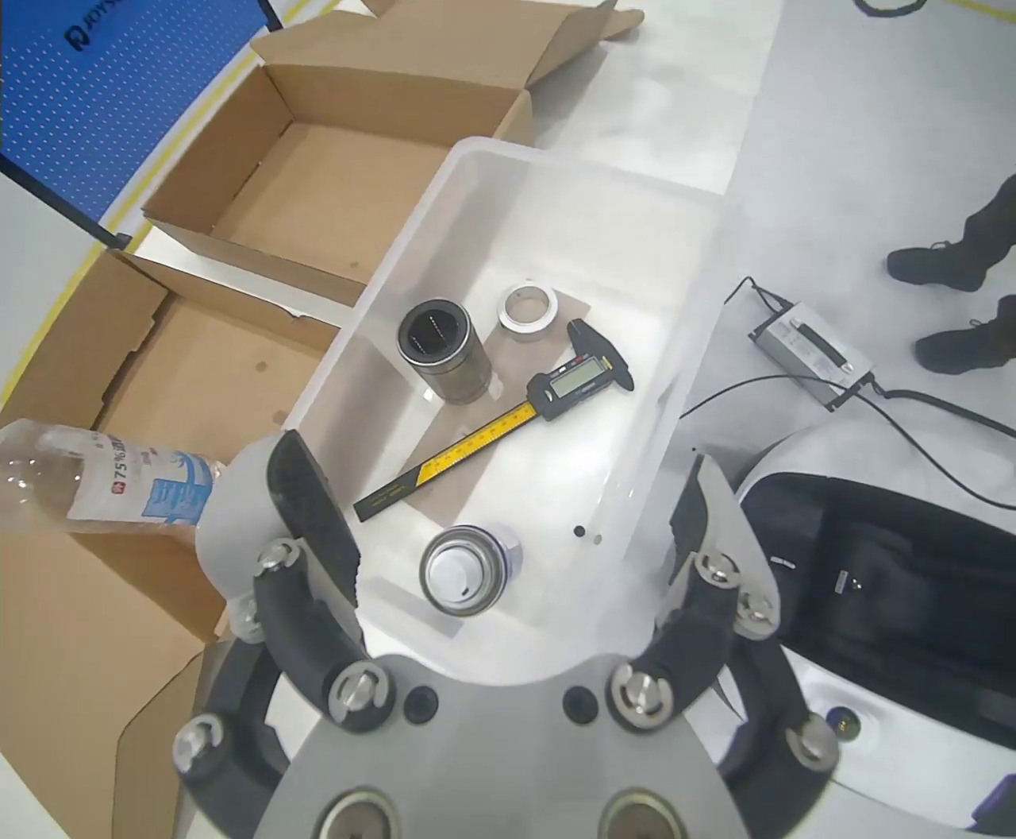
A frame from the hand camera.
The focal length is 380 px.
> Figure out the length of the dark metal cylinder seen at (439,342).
8.2 centimeters
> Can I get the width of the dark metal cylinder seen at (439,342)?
4.5 centimeters
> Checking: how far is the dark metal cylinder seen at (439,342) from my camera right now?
25.7 centimeters
